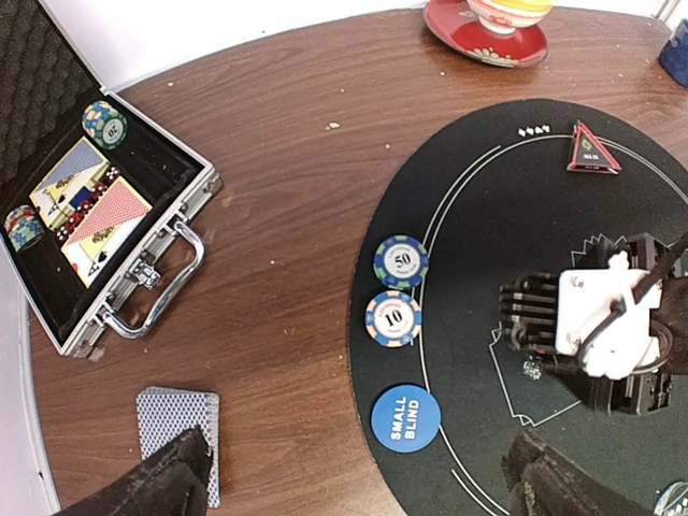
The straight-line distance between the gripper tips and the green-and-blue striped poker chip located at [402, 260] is 185 mm.
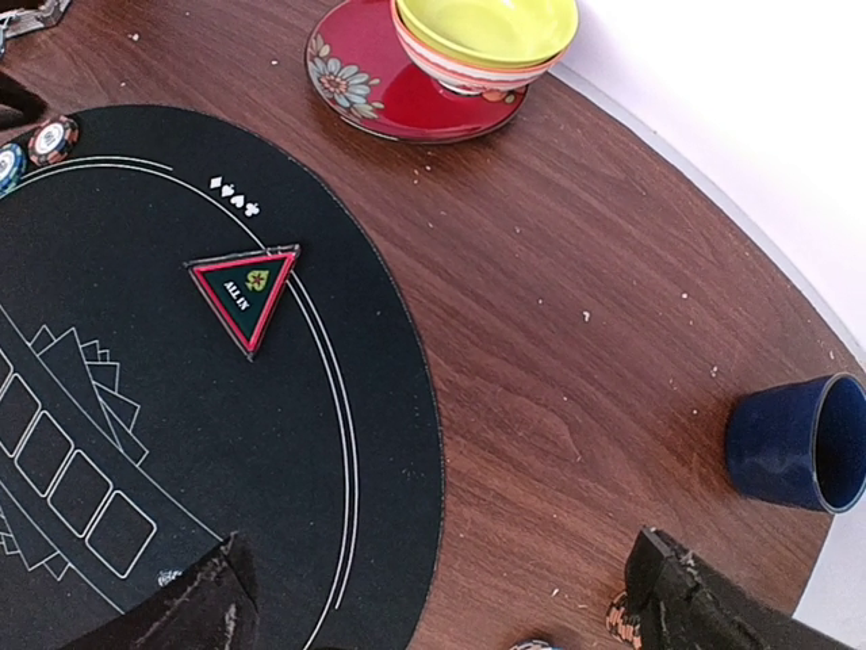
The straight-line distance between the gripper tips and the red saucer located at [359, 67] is 306 mm.
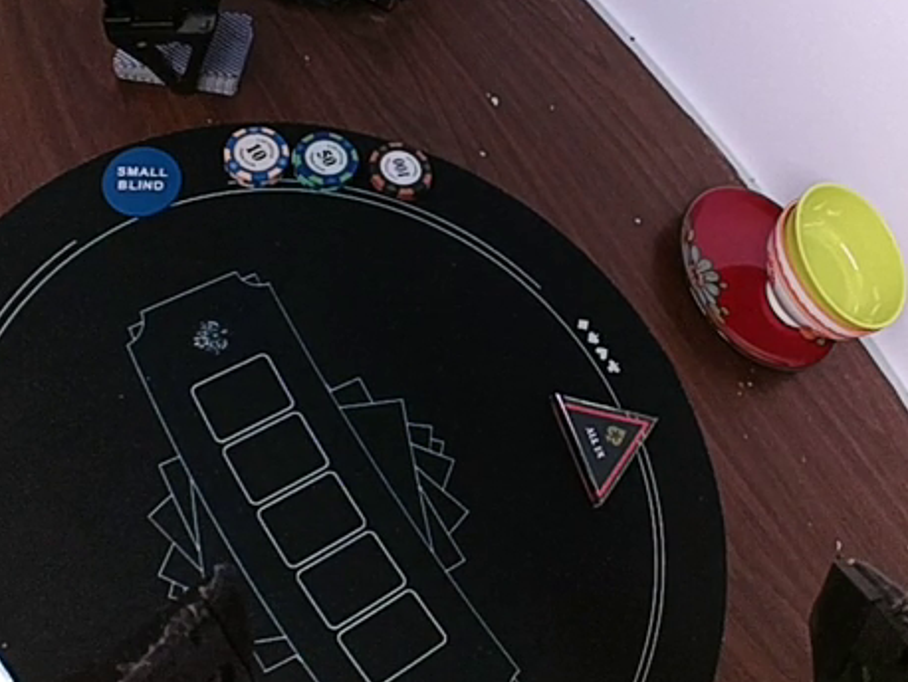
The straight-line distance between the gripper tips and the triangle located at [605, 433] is 298 mm.
